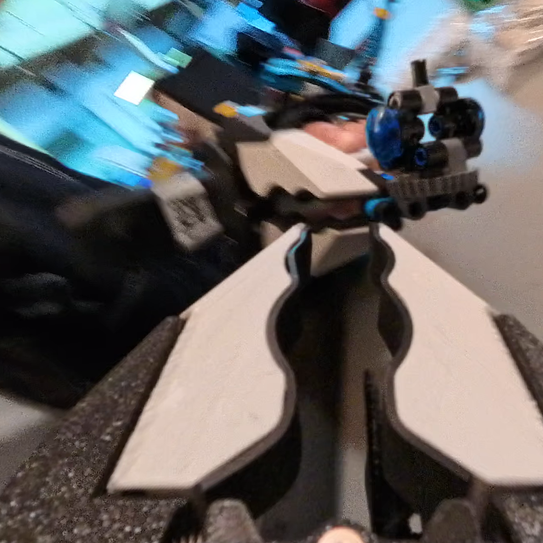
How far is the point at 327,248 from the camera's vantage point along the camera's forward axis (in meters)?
0.179

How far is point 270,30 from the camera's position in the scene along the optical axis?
4365 mm

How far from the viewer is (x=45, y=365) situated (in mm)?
345

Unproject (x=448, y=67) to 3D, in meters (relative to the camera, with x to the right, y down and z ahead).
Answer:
(0.225, -0.257, 0.528)

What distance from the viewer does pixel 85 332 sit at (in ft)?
1.213

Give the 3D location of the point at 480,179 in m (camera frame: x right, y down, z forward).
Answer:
(0.172, -0.075, 0.337)

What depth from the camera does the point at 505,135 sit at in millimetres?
348

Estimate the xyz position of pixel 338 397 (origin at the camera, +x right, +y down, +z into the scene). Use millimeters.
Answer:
(50, 89, 308)

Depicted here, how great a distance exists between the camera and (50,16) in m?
5.292

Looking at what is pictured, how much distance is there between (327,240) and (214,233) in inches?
5.20

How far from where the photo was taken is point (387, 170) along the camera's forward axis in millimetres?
133

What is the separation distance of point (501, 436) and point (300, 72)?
525 mm

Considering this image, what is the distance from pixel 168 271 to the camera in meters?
0.415

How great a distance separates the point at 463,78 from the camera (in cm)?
49.1
